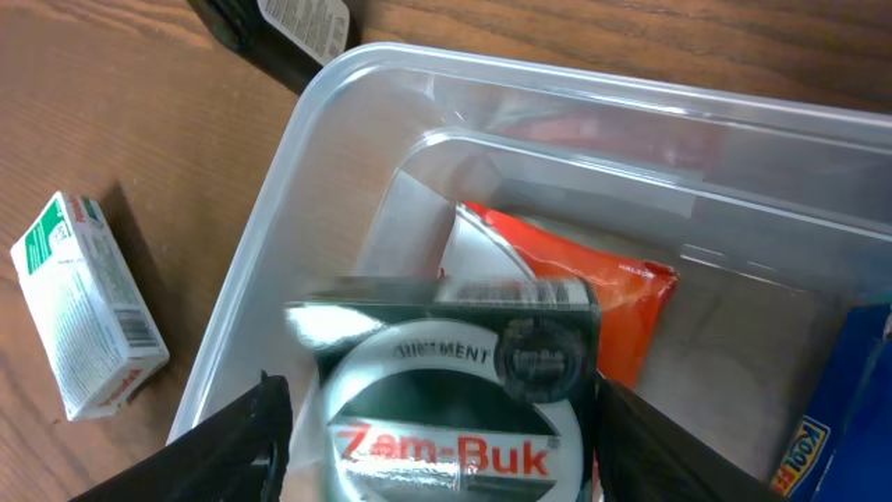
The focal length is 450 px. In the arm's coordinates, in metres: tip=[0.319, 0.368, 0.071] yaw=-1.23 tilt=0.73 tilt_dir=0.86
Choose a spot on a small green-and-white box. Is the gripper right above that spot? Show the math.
Small green-and-white box: at (85, 310)
Going straight down, the gripper lands at: (440, 415)
Offset right in the picture ≈ -0.216 m
Offset up in the picture ≈ 0.027 m
Picture right, in the arm's axes = (cos(yaw), sin(yaw)) = (cos(-1.23), sin(-1.23)) = (0.334, -0.942)
Picture up, in the arm's axes = (-sin(yaw), cos(yaw)) = (0.942, 0.334)
Move = offset right × picture right + offset up × picture up = -0.216 × (0.334, -0.942) + 0.027 × (0.942, 0.334) = (-0.047, 0.212) m
Goal = tip + move = (0.319, 0.368) + (-0.047, 0.212) = (0.272, 0.580) m
Distance to move = √((-0.047)² + 0.212²) = 0.217 m
Lined up (within 0.02 m)? 0.217 ≥ 0.02, so no
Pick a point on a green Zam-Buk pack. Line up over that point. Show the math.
Green Zam-Buk pack: at (453, 377)
Going straight down, the gripper lands at: (440, 415)
Offset right in the picture ≈ 0.007 m
Offset up in the picture ≈ 0.009 m
Picture right, in the arm's axes = (cos(yaw), sin(yaw)) = (cos(-1.23), sin(-1.23)) = (0.334, -0.942)
Picture up, in the arm's axes = (-sin(yaw), cos(yaw)) = (0.942, 0.334)
Move = offset right × picture right + offset up × picture up = 0.007 × (0.334, -0.942) + 0.009 × (0.942, 0.334) = (0.011, -0.004) m
Goal = tip + move = (0.319, 0.368) + (0.011, -0.004) = (0.330, 0.364) m
Distance to move = √(0.011² + (-0.004)²) = 0.012 m
Lined up already (within 0.02 m)? 0.012 < 0.02, so yes
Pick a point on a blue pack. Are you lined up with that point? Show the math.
Blue pack: at (852, 398)
Going straight down, the gripper lands at: (440, 415)
Offset right in the picture ≈ 0.086 m
Offset up in the picture ≈ 0.002 m
Picture right, in the arm's axes = (cos(yaw), sin(yaw)) = (cos(-1.23), sin(-1.23)) = (0.334, -0.942)
Picture up, in the arm's axes = (-sin(yaw), cos(yaw)) = (0.942, 0.334)
Move = offset right × picture right + offset up × picture up = 0.086 × (0.334, -0.942) + 0.002 × (0.942, 0.334) = (0.031, -0.080) m
Goal = tip + move = (0.319, 0.368) + (0.031, -0.080) = (0.350, 0.288) m
Distance to move = √(0.031² + (-0.080)²) = 0.086 m
Lined up (within 0.02 m)? 0.086 ≥ 0.02, so no
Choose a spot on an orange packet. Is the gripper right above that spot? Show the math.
Orange packet: at (633, 310)
Going straight down, the gripper lands at: (440, 415)
Offset right in the picture ≈ 0.038 m
Offset up in the picture ≈ 0.024 m
Picture right, in the arm's axes = (cos(yaw), sin(yaw)) = (cos(-1.23), sin(-1.23)) = (0.334, -0.942)
Picture up, in the arm's axes = (-sin(yaw), cos(yaw)) = (0.942, 0.334)
Move = offset right × picture right + offset up × picture up = 0.038 × (0.334, -0.942) + 0.024 × (0.942, 0.334) = (0.035, -0.028) m
Goal = tip + move = (0.319, 0.368) + (0.035, -0.028) = (0.354, 0.340) m
Distance to move = √(0.035² + (-0.028)²) = 0.045 m
Lined up (within 0.02 m)? 0.045 ≥ 0.02, so no
